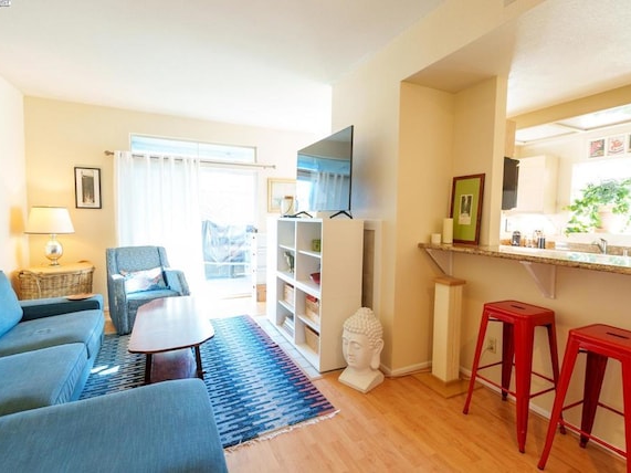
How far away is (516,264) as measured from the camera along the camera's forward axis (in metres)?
2.13

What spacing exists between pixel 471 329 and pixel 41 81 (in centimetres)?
460

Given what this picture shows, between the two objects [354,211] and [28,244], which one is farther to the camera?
[28,244]

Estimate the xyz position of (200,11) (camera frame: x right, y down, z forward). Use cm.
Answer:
(-73, -144, 208)

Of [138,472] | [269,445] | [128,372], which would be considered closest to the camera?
[138,472]

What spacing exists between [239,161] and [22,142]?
7.74 feet

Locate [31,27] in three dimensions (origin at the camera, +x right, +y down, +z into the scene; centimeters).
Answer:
(-199, -147, 231)

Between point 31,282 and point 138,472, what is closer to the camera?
point 138,472

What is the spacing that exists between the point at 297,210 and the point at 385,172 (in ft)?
3.94

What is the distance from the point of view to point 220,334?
331 centimetres

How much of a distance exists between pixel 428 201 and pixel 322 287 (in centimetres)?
108

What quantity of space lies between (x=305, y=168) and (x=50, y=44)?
2230 millimetres

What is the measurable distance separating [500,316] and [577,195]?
3373 millimetres

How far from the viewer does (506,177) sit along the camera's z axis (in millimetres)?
2551

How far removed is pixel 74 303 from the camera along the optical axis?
8.50ft

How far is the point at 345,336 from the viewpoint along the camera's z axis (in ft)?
7.94

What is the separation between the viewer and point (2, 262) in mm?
3137

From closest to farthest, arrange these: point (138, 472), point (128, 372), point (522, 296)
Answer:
point (138, 472), point (522, 296), point (128, 372)

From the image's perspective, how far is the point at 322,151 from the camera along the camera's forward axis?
293cm

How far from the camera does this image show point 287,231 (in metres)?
3.49

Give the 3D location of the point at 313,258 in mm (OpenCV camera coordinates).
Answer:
(-18, 207, 3089)

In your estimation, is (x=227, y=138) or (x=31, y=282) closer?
(x=31, y=282)

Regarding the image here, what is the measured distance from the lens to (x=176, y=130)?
431 cm
